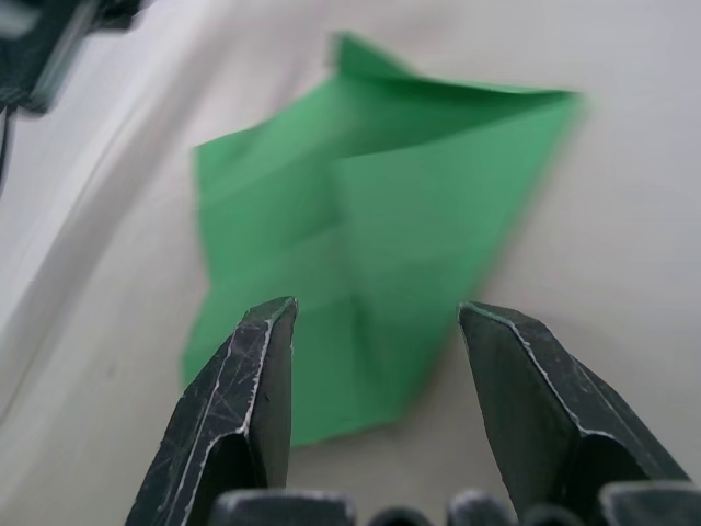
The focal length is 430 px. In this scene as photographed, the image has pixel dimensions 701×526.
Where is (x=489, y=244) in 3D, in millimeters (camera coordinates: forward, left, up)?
(108, -35, 4)

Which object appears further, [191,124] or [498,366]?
[191,124]

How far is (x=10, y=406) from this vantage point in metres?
0.233

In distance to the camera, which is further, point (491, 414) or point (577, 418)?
point (491, 414)

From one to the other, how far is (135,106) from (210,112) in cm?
11.2

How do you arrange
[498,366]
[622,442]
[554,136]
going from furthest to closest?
1. [554,136]
2. [498,366]
3. [622,442]

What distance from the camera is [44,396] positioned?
0.725ft

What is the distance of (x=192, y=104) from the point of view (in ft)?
0.913

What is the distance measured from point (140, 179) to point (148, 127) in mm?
51

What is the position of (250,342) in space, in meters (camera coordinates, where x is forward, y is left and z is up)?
(0.072, 0.017, -0.014)

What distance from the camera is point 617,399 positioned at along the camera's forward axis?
0.064m

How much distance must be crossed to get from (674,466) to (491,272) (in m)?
0.057

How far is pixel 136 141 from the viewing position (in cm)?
29.9

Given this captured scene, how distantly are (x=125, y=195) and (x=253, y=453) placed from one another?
0.842 feet

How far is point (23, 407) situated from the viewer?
0.743ft

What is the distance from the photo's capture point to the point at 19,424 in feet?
0.725

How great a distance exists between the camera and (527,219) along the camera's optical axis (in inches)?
4.44

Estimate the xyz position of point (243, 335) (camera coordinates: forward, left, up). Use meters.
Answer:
(0.074, 0.018, -0.013)

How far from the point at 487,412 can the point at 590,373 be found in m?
0.025

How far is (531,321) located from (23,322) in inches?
12.07

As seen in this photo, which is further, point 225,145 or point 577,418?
point 225,145

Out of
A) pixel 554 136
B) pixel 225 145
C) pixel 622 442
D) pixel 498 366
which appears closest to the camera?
pixel 622 442

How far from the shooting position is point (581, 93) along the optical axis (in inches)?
4.94
